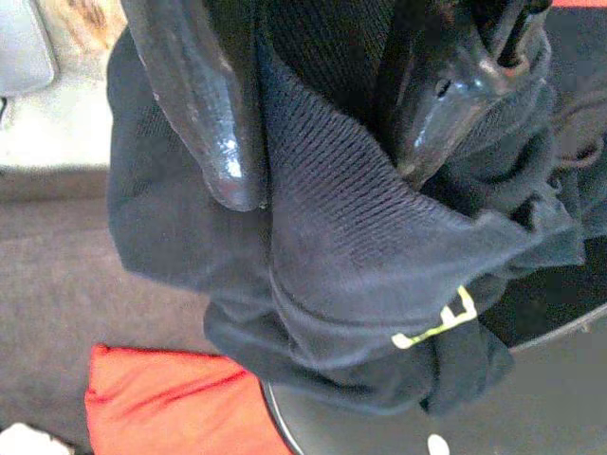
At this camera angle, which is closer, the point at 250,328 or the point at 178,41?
the point at 178,41

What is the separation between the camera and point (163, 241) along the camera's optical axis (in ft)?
0.427

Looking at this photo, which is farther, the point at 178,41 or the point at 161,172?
the point at 161,172

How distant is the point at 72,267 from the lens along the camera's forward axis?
512 millimetres

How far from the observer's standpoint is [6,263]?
492 mm

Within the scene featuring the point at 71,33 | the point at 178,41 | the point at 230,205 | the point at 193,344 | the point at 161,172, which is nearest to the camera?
the point at 178,41

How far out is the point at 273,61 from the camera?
0.064 metres

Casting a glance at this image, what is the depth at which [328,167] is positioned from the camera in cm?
7.1

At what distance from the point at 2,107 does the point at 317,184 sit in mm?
930

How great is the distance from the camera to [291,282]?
4.64 inches

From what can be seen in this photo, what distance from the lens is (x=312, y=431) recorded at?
1.038 ft

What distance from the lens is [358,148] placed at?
68mm

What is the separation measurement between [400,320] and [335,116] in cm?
7.6

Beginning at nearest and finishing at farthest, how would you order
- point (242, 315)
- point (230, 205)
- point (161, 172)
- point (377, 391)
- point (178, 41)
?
1. point (178, 41)
2. point (230, 205)
3. point (161, 172)
4. point (242, 315)
5. point (377, 391)

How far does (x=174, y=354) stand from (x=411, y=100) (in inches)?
22.98

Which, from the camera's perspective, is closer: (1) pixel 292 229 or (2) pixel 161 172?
(1) pixel 292 229

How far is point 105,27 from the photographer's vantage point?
0.708 m

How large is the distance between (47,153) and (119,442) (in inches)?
23.01

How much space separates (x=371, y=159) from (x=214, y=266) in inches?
3.23

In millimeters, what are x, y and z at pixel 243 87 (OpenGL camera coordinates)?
(-10, 23, -59)

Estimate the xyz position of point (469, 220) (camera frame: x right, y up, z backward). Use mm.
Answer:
(35, 3, -79)

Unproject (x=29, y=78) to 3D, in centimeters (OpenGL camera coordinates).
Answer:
(-53.5, 30.6, -72.1)

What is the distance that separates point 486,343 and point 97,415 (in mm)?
548
